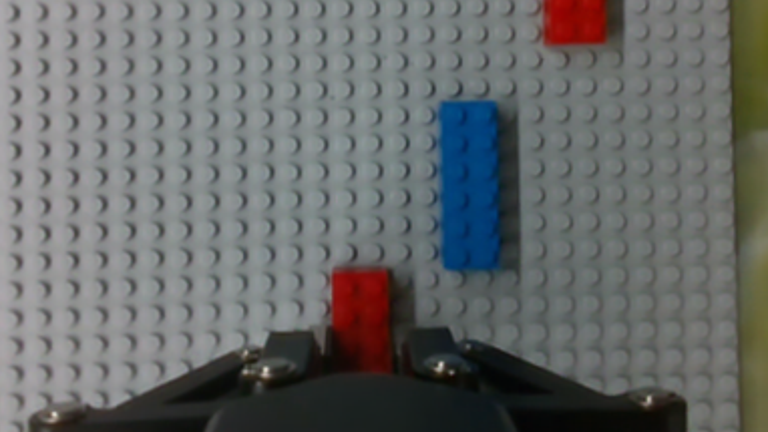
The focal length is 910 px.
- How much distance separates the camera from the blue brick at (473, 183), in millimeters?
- 255 millimeters
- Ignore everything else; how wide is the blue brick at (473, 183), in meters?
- 0.016 meters
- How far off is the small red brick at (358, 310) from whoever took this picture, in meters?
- 0.254 meters
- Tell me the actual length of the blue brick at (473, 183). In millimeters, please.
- 47 millimeters
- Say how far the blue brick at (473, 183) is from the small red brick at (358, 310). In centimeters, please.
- 4.8 centimeters
